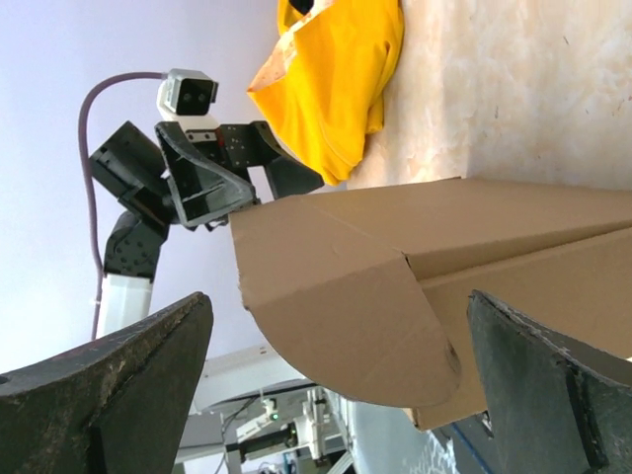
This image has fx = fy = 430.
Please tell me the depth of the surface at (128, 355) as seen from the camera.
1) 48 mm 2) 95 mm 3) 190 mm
2)
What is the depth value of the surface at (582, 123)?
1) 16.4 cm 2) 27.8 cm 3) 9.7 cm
2)
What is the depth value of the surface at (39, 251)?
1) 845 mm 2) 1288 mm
1)
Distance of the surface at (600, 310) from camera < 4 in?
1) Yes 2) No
2)
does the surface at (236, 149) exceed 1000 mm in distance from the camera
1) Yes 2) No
2)
